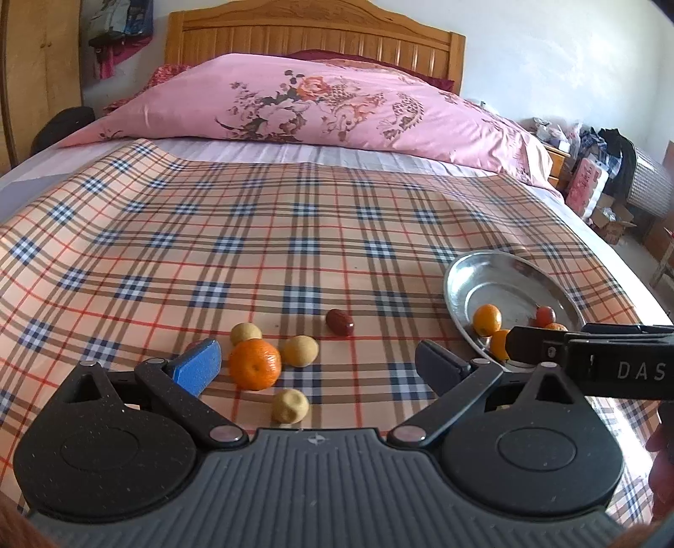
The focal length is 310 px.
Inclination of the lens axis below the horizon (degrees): 39 degrees
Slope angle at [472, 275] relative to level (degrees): 37 degrees
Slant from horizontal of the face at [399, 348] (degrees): 0 degrees
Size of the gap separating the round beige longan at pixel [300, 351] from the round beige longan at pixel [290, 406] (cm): 3.4 centimetres
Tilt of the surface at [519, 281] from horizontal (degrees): 34 degrees
